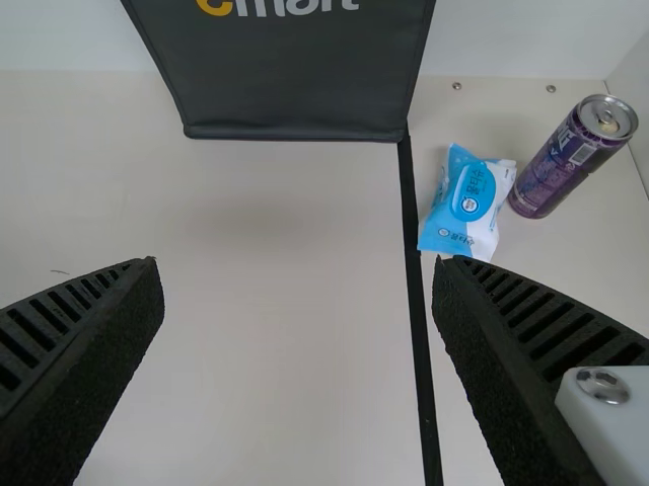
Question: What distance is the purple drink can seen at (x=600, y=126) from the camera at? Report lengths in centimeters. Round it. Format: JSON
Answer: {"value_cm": 36}

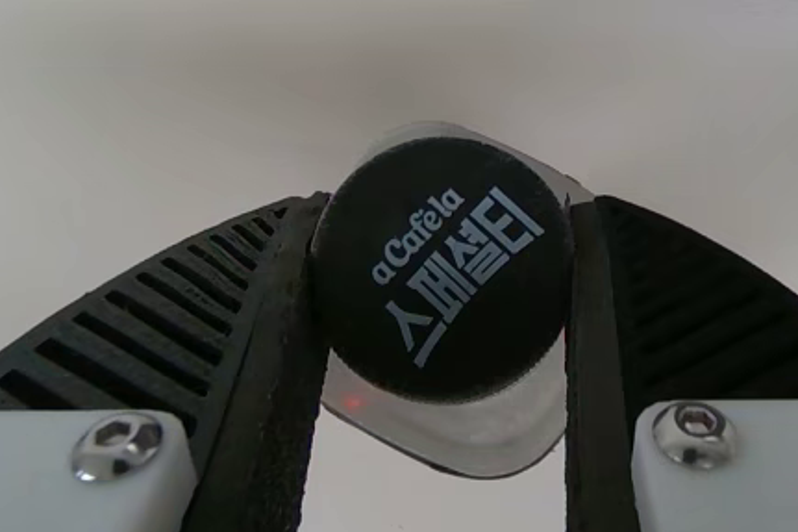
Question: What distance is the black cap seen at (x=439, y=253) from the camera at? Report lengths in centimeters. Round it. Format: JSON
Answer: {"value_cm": 10}

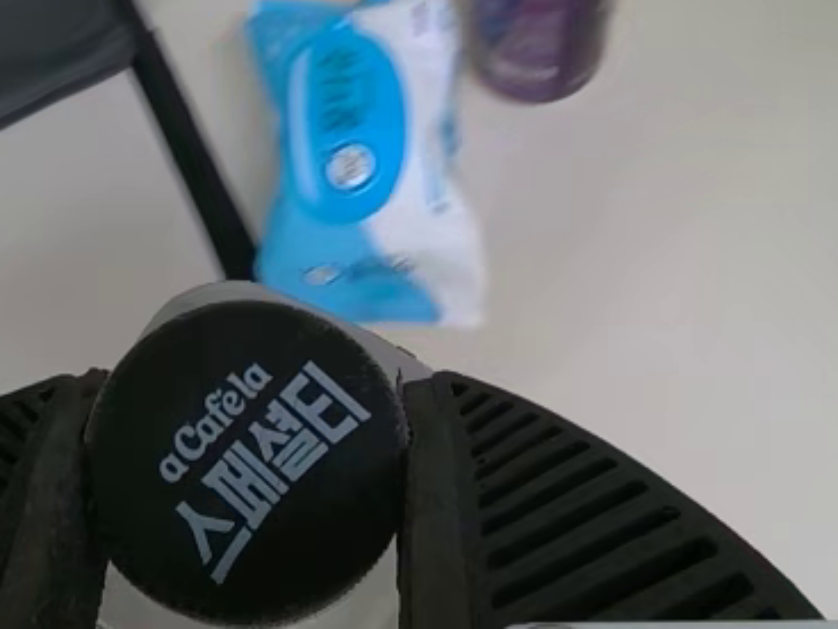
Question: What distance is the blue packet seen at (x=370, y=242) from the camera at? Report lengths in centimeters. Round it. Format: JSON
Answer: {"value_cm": 32}

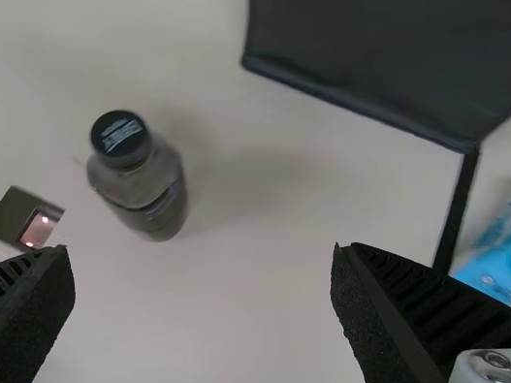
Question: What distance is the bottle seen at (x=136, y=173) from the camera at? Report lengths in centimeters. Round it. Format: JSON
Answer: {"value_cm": 27}

